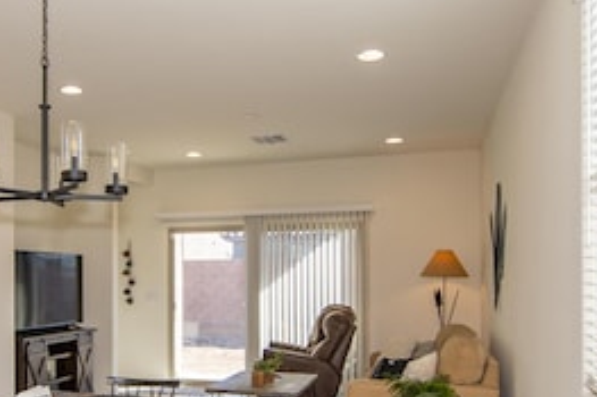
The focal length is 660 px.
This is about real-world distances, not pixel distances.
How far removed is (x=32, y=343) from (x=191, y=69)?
119 inches

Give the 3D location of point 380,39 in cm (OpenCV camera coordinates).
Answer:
(44, -92, 414)

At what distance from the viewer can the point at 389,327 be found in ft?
25.3

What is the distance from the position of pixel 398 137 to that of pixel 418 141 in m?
0.37

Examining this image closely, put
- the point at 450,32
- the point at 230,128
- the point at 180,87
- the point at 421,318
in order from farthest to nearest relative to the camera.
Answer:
the point at 421,318
the point at 230,128
the point at 180,87
the point at 450,32

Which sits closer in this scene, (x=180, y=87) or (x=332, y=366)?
(x=180, y=87)

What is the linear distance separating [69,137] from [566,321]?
7.24 feet

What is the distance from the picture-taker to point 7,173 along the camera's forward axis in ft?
16.7

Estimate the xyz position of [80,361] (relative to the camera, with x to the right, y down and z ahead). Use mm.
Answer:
(-2311, 1727, 6603)

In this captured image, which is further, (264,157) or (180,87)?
(264,157)

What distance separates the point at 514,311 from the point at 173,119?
3.10 m

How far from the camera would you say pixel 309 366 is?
21.1 ft

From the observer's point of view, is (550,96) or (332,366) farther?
(332,366)

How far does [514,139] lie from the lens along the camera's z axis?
480 cm

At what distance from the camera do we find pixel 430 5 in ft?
12.2

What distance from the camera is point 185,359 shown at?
8.28 meters

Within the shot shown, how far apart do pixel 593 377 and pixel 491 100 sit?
3443 millimetres

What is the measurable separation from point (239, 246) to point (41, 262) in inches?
112

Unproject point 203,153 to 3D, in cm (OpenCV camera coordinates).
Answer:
(-110, -49, 737)

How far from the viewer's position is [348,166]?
8.00 meters

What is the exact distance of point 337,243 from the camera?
26.1 feet

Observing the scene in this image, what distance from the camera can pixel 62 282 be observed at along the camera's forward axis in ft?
21.8

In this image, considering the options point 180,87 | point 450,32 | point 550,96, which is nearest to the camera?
point 550,96
